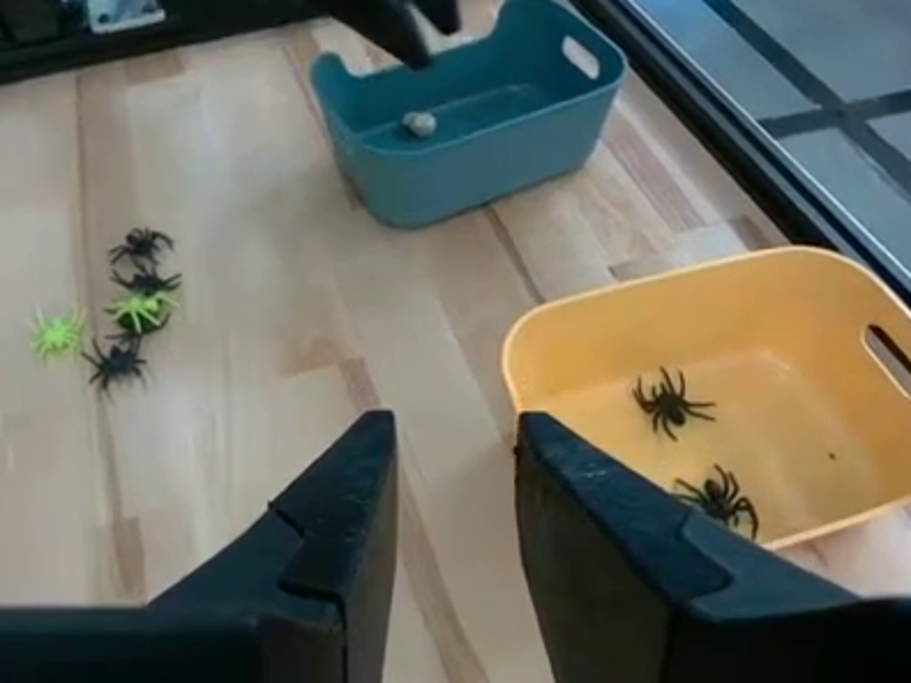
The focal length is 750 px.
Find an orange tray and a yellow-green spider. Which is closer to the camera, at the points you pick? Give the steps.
Orange tray: pixel (852, 425), depth ≈ 30.4 cm
Yellow-green spider: pixel (58, 331), depth ≈ 36.5 cm
Depths: 30.4 < 36.5
Answer: orange tray
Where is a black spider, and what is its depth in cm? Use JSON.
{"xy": [667, 404], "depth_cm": 31.8}
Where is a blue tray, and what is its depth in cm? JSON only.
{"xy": [483, 148], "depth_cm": 36.2}
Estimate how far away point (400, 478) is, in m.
0.310
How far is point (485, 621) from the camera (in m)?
0.272
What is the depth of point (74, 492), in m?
0.311
